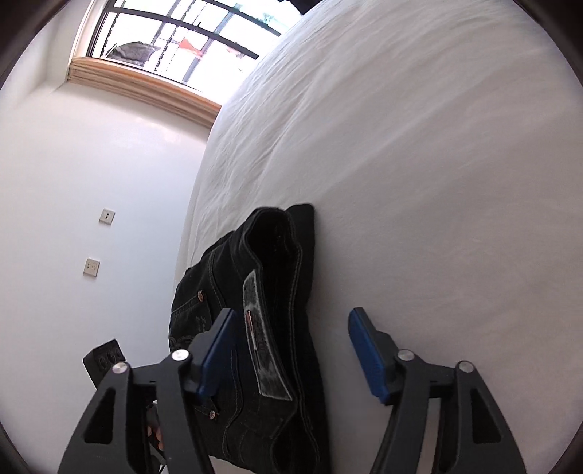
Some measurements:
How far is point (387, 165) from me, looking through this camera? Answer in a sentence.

In this image, the depth of point (387, 165) is roughly 128 mm.

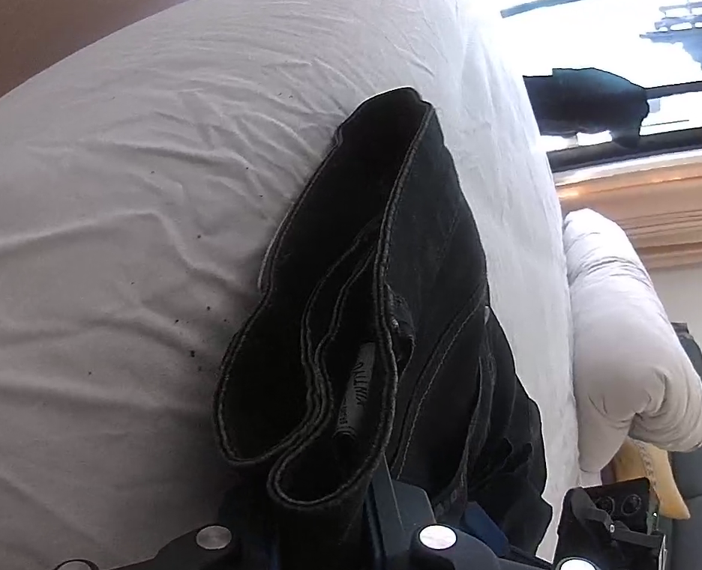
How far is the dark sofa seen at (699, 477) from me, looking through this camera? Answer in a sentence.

In this image, the depth of the dark sofa seen at (699, 477) is roughly 1544 mm.

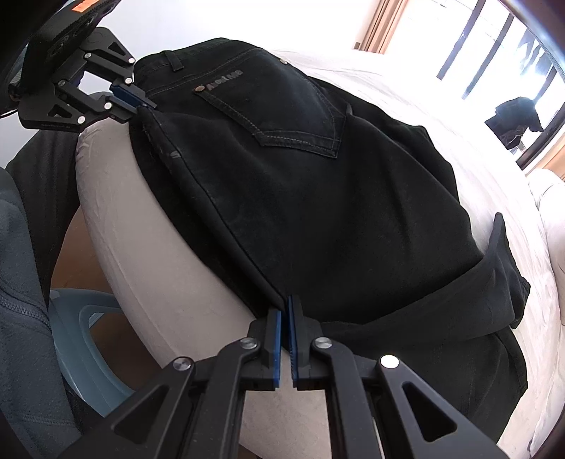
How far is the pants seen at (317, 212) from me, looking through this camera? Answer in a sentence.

In this image, the depth of the pants seen at (317, 212) is roughly 150 mm.

